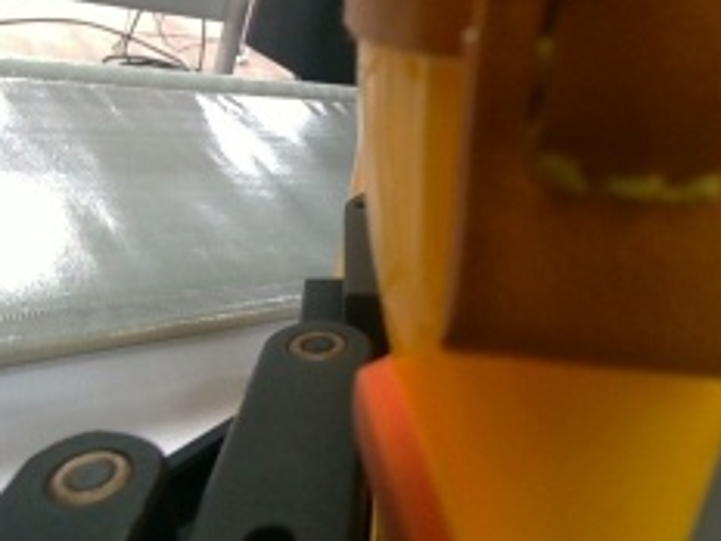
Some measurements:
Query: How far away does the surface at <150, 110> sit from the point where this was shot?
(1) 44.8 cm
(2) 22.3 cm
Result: (1)
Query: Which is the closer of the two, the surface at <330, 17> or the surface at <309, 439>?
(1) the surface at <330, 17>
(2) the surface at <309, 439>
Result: (2)
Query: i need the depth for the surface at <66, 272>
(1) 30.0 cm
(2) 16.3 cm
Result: (1)
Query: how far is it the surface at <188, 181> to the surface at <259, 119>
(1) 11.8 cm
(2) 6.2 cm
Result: (1)
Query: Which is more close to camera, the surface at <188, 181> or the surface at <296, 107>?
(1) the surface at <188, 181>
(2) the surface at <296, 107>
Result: (1)
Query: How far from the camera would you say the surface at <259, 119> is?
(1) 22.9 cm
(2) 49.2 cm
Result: (2)
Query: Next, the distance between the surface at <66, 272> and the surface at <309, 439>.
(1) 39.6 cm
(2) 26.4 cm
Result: (2)
